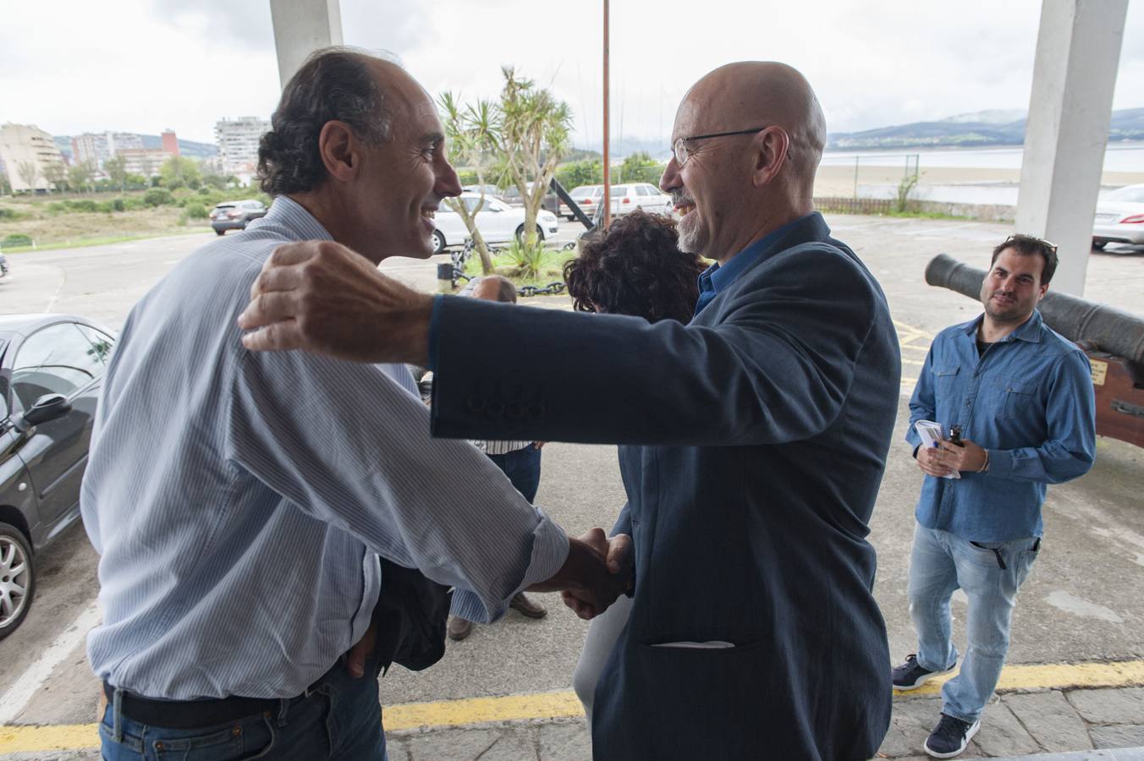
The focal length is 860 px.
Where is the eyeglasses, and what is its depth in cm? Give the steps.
Position in the image: (684, 140)
Opposite edges: (672, 152), (769, 124)
Size in the image = √((769 − 672)² + (152 − 124)²) = 101 px
Physical size ≈ 11.9 cm
Distance = focal length × physical size / size in the image = 860 × 11.9 / 101 = 101.3 cm
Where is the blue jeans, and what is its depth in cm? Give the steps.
Position in the image: (269, 730)
Opposite edges: (102, 748), (379, 716)
Size in the image = √((379 − 102)² + (748 − 716)²) = 279 px
Physical size ≈ 31.6 cm
Distance = focal length × physical size / size in the image = 860 × 31.6 / 279 = 97.4 cm
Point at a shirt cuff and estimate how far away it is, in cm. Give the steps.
Position in the image: (532, 574)
Opposite edges: (464, 618), (566, 533)
Size in the image = √((566 − 464)² + (618 − 533)²) = 133 px
Physical size ≈ 14.2 cm
Distance = focal length × physical size / size in the image = 860 × 14.2 / 133 = 91.8 cm
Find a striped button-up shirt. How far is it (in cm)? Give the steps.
Position in the image: (273, 496)
Opposite edges: (102, 396), (497, 616)
Size in the image = √((497 − 102)² + (616 − 396)²) = 452 px
Physical size ≈ 45.7 cm
Distance = focal length × physical size / size in the image = 860 × 45.7 / 452 = 87.0 cm
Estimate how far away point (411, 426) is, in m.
0.818
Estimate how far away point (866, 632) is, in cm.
94.2
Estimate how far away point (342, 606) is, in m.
0.944
